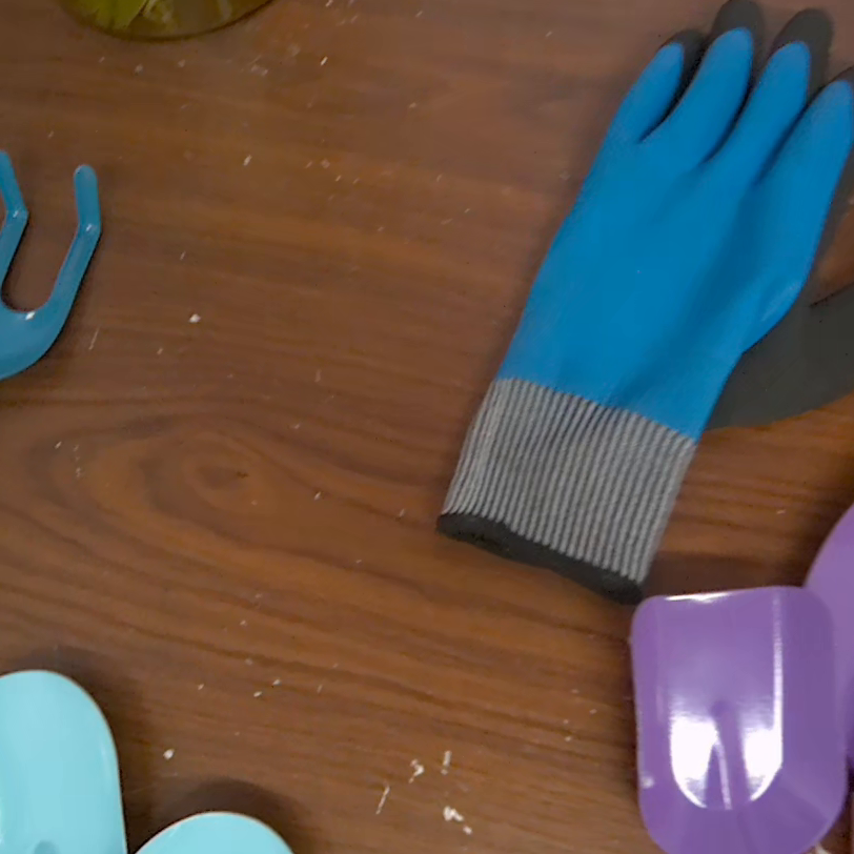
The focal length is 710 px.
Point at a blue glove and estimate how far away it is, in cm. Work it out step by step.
Pixel: (676, 268)
Edges: (532, 562), (791, 35)
Span in pixels = √((791 − 532)² + (562 − 35)²) = 587 px
Physical span ≈ 22.0 cm
Distance from the camera = focal length × physical span / span in pixels = 710 × 22.0 / 587 = 26.6 cm
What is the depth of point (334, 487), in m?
0.28
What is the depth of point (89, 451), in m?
0.28
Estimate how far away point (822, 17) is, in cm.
29.0
